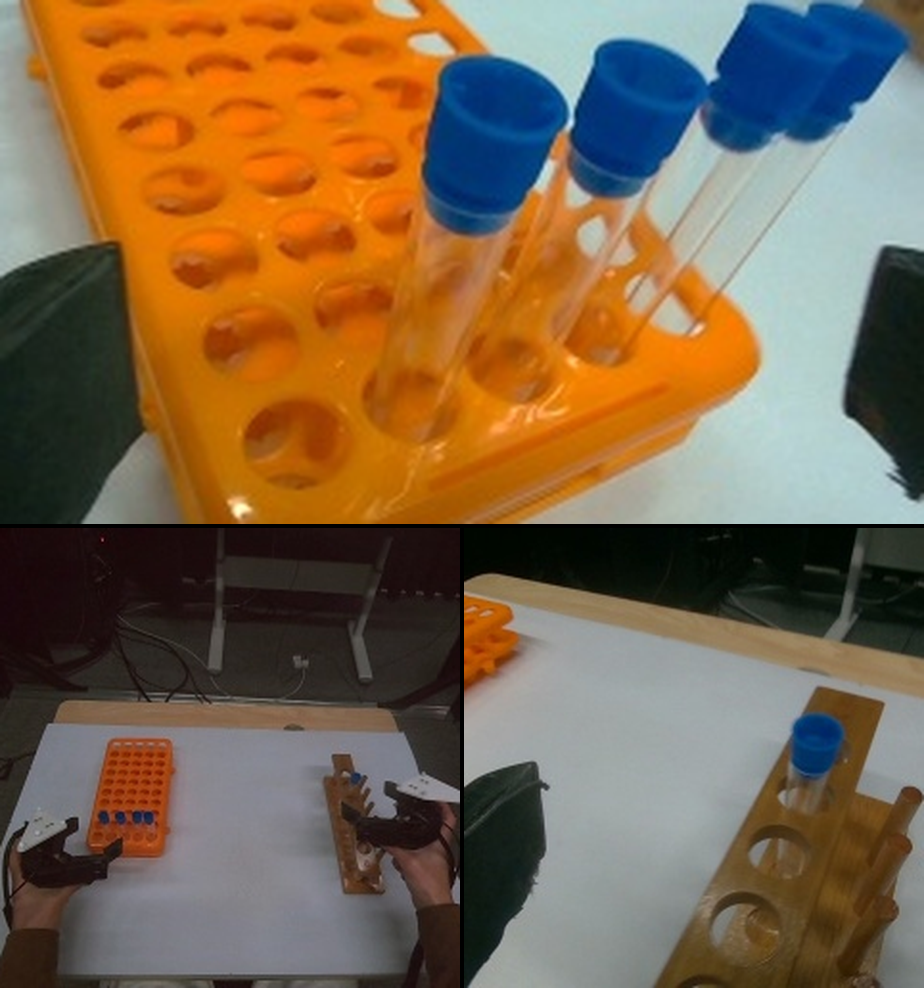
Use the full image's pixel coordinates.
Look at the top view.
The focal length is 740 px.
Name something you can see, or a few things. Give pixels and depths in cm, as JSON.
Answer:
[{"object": "capped tubes", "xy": [491, 151], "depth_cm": 8.5}]

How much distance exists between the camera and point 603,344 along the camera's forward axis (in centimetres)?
15.5

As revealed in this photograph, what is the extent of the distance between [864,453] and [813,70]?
0.15m

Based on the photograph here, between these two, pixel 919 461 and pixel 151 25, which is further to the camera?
pixel 151 25

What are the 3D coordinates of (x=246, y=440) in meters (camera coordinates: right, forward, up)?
(-0.038, 0.126, -0.031)

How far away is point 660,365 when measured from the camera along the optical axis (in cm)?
15.7

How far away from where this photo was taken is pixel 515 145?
0.08m

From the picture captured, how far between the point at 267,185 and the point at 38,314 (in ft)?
0.36

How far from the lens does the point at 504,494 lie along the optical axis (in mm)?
138

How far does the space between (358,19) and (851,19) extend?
0.501ft

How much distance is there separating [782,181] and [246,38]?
0.486 ft

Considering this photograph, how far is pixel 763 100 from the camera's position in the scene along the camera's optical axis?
113 millimetres

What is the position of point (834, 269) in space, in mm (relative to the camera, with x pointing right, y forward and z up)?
(134, 274, -3)

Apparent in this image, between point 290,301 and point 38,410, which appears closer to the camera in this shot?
point 38,410

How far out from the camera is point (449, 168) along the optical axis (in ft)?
0.29

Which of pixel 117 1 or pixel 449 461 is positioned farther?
pixel 117 1

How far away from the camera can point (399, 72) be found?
211mm

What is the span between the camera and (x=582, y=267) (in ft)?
0.39
